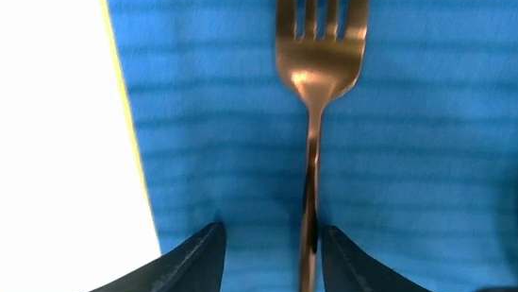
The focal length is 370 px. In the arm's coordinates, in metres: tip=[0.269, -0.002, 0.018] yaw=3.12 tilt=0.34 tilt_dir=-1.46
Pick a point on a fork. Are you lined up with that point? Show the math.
Fork: pixel (319, 65)
Where the gripper would land: (273, 231)
Error right in the image ~ 0.016 m
Error up in the image ~ 0.066 m
Image right, in the arm's axes = (cos(yaw), sin(yaw)) = (cos(3.12), sin(3.12)) = (-1.000, 0.022)
Image up, in the arm's axes = (-sin(yaw), cos(yaw)) = (-0.022, -1.000)
Move = error right * image right + error up * image up = 0.016 * (-1.000, 0.022) + 0.066 * (-0.022, -1.000) = (-0.017, -0.066) m
Goal = tip + move = (0.269, -0.002) + (-0.017, -0.066) = (0.252, -0.068) m
Distance to move = sqrt((-0.017)**2 + (-0.066)**2) = 0.068 m
Lined up (within 0.02 m)? 0.068 >= 0.02, so no
